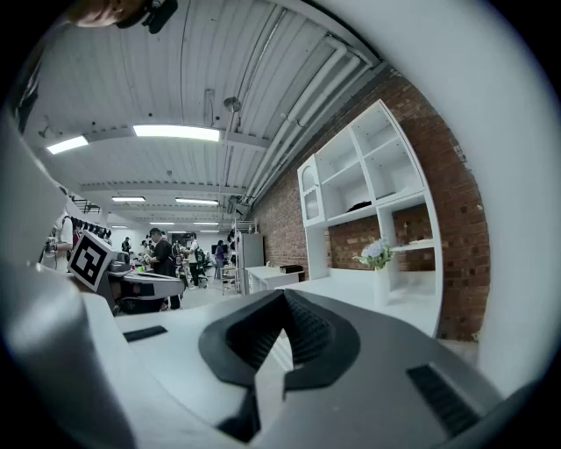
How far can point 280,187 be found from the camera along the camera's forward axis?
243.9 centimetres

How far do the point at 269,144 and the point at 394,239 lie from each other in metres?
2.129

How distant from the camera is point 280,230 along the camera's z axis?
2.374 meters

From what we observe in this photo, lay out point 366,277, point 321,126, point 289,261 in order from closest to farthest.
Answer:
point 366,277
point 321,126
point 289,261

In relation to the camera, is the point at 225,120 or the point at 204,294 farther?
the point at 204,294

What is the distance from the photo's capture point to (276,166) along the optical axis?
2.194 metres

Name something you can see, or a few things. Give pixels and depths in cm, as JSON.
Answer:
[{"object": "vase", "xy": [381, 288], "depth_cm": 47.4}]

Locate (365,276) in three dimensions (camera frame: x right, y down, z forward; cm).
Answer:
(64.0, 41.0, 90.1)

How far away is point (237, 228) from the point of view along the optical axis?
3.296 metres

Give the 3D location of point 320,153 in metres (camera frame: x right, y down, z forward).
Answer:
(0.332, -0.638, 1.080)

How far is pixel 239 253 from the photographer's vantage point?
9.602 feet

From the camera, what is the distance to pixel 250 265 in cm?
281.4

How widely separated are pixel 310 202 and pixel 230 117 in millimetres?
1343

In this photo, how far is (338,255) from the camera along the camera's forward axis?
1221mm

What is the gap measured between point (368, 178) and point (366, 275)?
717 millimetres

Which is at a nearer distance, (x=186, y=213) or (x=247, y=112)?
(x=247, y=112)

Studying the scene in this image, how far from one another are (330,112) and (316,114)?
0.622 feet

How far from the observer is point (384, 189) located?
2.486 feet
